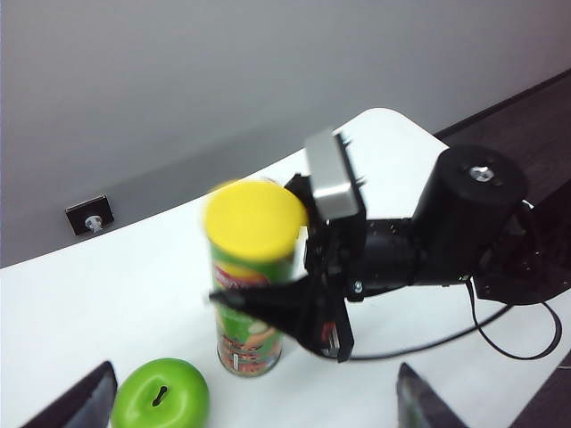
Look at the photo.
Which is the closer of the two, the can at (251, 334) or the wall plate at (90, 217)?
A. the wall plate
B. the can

B

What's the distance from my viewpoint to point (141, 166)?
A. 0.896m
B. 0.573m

A

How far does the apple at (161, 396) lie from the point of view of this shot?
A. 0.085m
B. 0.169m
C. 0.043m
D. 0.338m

D

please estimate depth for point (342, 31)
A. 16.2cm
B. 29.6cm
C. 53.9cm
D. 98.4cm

D

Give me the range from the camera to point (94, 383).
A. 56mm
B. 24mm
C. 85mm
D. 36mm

C

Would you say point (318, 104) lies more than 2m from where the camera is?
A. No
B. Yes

A

